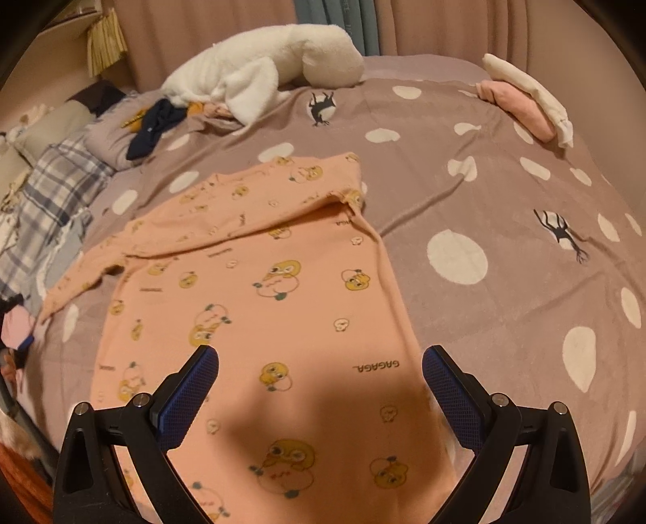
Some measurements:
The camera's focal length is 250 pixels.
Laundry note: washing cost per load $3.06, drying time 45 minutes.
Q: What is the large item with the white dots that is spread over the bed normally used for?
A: Covering a bed
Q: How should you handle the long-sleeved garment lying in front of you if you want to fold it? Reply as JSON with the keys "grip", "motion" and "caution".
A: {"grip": "pinch a single edge or sleeve end gently", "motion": "lift slowly, fold the sleeve inward, then fold the body over", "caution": "avoid pinching the bedding underneath along with it"}
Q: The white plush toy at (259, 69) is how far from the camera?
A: around 38.4 centimetres
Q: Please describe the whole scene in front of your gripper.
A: A peach long-sleeved garment printed with yellow ducks lies spread out on a bed with a mauve, white-spotted cover. A white plush item rests toward the back, folded pink and white cloths sit at the upper right, and pillows and other fabrics are piled on the left. Curtains hang behind the bed, and your two black gripper fingers reach in from the bottom.
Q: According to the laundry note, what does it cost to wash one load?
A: Washing one load costs $3.06.
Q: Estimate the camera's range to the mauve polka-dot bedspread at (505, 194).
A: around 26.3 centimetres
